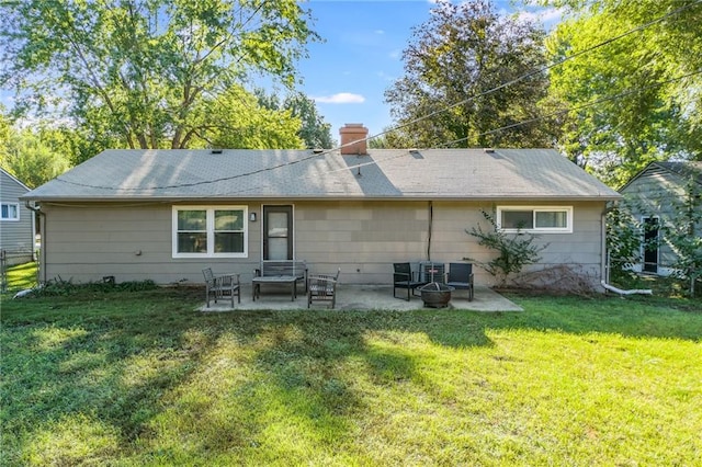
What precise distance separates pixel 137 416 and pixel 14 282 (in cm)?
1048

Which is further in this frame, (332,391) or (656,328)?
(656,328)

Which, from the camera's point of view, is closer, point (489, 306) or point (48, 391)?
point (48, 391)

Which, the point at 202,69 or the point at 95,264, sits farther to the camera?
the point at 202,69

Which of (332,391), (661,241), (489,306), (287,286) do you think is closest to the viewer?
(332,391)

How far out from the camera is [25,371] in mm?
4242

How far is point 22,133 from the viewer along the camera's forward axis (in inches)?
680

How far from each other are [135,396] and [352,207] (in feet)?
21.0

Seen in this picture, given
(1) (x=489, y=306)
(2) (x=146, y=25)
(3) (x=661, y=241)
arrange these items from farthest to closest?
1. (2) (x=146, y=25)
2. (3) (x=661, y=241)
3. (1) (x=489, y=306)

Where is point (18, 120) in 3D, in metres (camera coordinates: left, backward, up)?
(13.14, -15.64, 4.48)

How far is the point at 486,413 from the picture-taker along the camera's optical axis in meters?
3.30

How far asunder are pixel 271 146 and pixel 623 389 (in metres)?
16.6

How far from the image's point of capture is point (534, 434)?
300 centimetres

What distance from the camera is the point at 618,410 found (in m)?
3.38

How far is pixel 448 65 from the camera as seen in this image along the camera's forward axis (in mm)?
18203

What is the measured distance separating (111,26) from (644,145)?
26.3 m

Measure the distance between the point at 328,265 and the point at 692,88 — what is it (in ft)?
33.3

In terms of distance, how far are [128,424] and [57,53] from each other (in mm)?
17261

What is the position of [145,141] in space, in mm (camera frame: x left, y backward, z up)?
(8758, -16875, 3900)

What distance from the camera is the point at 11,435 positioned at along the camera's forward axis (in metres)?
3.01

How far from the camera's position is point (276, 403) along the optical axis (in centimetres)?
347

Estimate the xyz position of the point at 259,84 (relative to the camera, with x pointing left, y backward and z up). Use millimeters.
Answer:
(4767, -20625, 7736)

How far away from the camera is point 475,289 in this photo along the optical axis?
894 centimetres
